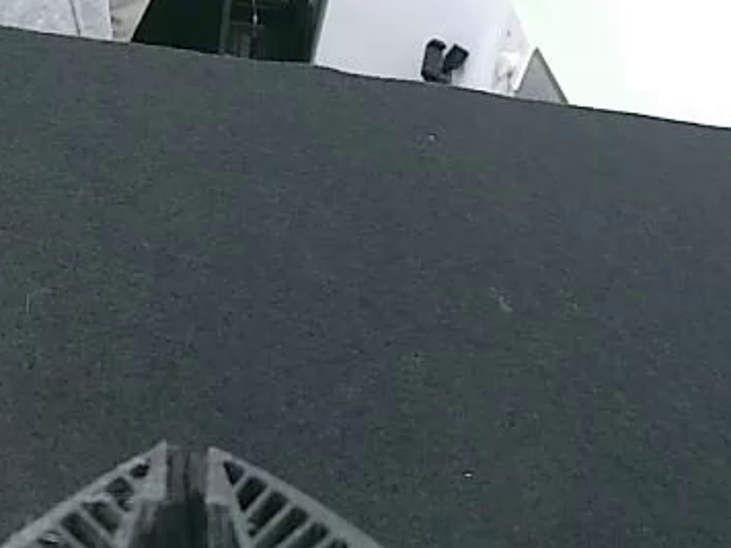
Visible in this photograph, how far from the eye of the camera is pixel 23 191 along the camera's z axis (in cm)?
31.5

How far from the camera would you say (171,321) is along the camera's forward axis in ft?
0.937

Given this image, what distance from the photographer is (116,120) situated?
35.7 centimetres

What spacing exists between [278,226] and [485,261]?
75 millimetres

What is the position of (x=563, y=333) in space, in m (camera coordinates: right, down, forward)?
(0.065, 0.020, 0.321)

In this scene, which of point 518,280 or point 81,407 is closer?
point 81,407

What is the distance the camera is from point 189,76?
39.0 centimetres

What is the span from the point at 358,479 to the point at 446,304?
0.082 meters

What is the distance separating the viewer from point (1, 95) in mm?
354

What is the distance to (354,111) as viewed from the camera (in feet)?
1.296

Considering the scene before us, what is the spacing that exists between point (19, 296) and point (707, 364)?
0.739ft

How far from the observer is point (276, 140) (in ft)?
1.209

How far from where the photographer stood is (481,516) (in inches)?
10.19

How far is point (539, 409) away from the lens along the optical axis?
11.52 inches

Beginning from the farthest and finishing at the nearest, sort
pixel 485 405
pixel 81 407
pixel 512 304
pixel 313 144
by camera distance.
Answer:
1. pixel 313 144
2. pixel 512 304
3. pixel 485 405
4. pixel 81 407

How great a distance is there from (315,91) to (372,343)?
0.146m

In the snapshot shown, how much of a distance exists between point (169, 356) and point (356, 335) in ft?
0.199

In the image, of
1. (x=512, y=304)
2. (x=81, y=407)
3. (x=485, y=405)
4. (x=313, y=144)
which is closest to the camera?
(x=81, y=407)

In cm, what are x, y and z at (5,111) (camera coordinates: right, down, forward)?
(-13.8, -6.2, 34.7)

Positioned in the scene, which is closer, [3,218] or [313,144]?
[3,218]

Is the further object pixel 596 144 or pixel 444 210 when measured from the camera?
pixel 596 144

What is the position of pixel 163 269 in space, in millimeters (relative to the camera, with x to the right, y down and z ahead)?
(-66, -1, 302)

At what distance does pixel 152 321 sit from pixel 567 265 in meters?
0.154
